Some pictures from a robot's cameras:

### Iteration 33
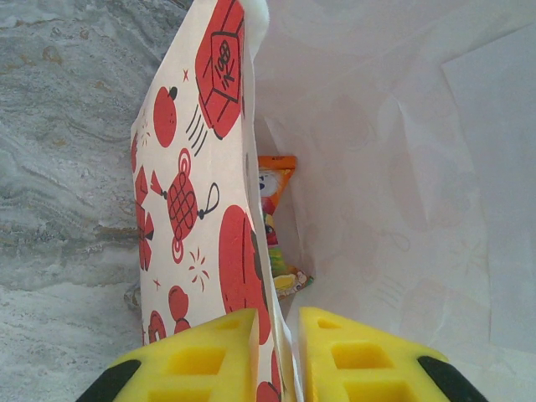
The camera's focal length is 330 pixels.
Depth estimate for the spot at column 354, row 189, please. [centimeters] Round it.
23 cm
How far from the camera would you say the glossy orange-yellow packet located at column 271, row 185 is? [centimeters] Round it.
29 cm

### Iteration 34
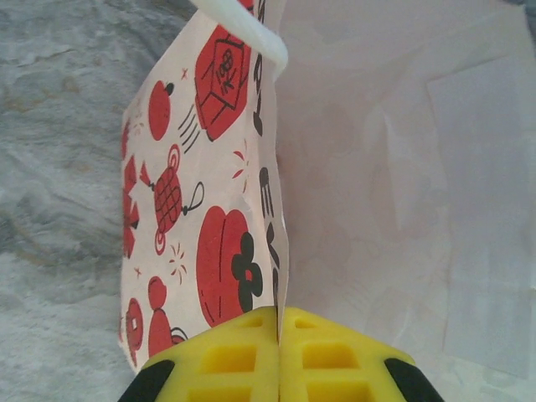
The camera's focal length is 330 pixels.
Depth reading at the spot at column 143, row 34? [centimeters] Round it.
32 cm
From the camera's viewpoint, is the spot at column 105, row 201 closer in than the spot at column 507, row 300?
no
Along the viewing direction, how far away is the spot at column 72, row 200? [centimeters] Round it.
28 cm
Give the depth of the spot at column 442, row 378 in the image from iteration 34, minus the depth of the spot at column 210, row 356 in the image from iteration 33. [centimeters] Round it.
18 cm

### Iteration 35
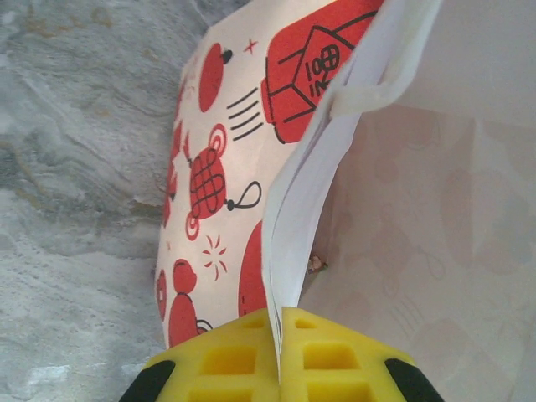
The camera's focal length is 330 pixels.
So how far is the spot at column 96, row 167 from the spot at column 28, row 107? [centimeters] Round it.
6 cm

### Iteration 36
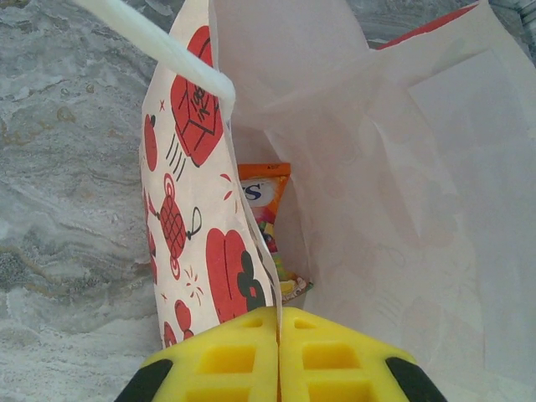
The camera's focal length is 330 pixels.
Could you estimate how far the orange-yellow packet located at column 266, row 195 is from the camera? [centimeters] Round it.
30 cm
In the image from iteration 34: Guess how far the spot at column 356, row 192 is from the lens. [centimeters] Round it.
30 cm

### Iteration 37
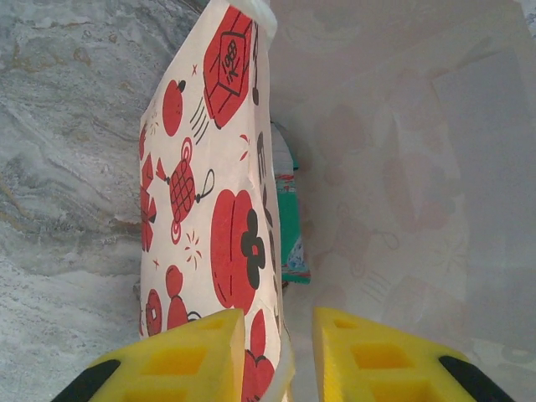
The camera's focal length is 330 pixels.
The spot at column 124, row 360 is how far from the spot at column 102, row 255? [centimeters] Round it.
25 cm

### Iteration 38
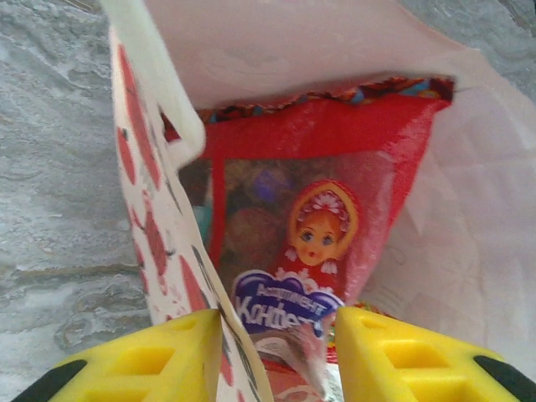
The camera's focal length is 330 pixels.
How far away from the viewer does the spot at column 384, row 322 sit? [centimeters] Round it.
8 cm
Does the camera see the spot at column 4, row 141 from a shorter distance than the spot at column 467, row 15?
yes
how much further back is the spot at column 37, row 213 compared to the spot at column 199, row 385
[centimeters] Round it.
20 cm
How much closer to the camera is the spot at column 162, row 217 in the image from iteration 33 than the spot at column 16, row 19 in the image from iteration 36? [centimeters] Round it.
10 cm
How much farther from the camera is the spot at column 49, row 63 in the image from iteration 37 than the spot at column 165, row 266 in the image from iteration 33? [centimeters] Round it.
9 cm
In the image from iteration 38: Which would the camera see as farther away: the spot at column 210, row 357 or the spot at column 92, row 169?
the spot at column 92, row 169
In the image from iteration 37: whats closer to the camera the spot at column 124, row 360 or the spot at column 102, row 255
the spot at column 124, row 360
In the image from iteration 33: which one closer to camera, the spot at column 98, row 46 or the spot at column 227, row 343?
the spot at column 227, row 343
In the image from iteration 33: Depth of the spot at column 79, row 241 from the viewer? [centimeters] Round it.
26 cm
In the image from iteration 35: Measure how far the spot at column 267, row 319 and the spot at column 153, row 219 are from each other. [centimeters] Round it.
23 cm
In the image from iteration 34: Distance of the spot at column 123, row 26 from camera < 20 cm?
no
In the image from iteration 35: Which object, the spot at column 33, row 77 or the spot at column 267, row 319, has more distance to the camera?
the spot at column 33, row 77
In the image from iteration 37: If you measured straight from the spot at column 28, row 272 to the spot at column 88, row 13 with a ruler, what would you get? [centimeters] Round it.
23 cm
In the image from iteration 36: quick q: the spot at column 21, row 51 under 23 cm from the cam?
no
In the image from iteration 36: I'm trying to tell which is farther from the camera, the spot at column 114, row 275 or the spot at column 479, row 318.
the spot at column 114, row 275
